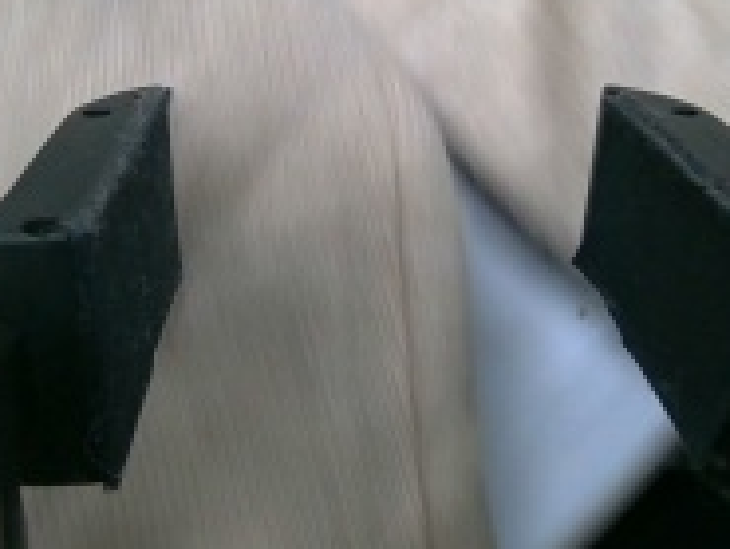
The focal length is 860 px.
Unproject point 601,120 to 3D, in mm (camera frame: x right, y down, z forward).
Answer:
(29, -19, 104)

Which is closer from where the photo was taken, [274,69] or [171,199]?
[171,199]

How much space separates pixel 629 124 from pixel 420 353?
0.135 feet

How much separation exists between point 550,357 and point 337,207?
1.45 inches

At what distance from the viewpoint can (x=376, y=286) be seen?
0.121 meters

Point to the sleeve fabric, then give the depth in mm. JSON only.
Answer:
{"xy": [293, 329], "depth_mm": 120}

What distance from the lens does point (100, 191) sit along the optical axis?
0.084 m

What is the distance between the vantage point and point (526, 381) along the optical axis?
0.389ft

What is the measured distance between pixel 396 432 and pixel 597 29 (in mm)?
72

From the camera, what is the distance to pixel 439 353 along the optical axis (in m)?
0.118

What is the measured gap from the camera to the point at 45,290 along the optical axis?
7.7 centimetres

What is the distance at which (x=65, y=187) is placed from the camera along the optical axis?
0.084 metres

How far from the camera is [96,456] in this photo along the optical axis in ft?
0.273

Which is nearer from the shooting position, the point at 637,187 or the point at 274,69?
the point at 637,187

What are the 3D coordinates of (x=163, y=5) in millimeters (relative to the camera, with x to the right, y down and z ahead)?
(-34, -46, 142)

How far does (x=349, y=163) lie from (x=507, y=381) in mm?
39

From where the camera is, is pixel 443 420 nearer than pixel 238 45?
Yes

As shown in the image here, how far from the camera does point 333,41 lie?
0.445 ft
